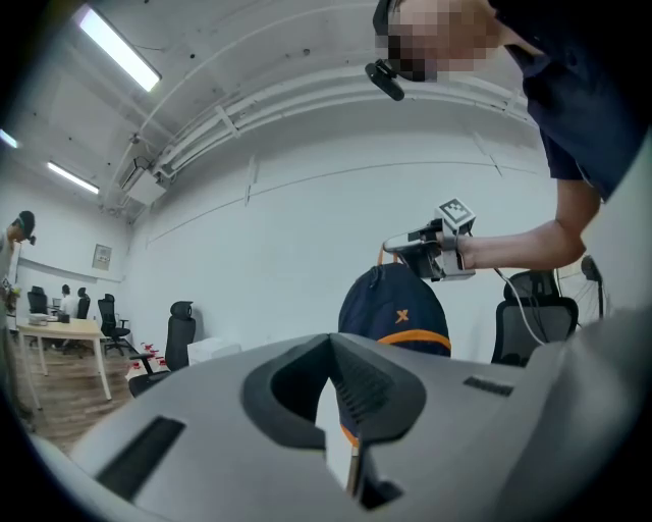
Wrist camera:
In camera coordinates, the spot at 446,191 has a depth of 94.1 cm.
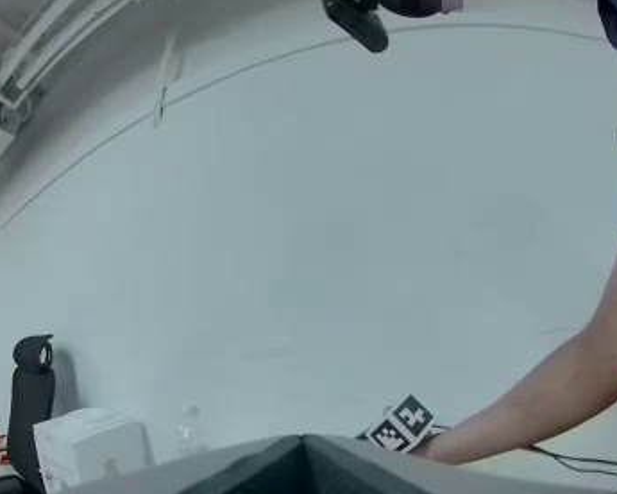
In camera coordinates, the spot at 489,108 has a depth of 71.2 cm.
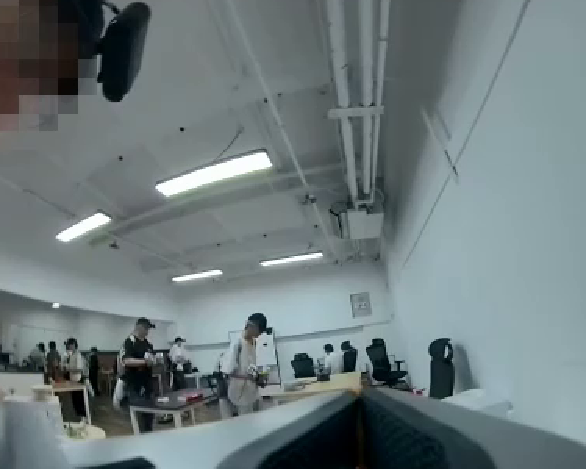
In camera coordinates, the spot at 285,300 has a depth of 510.9 cm.
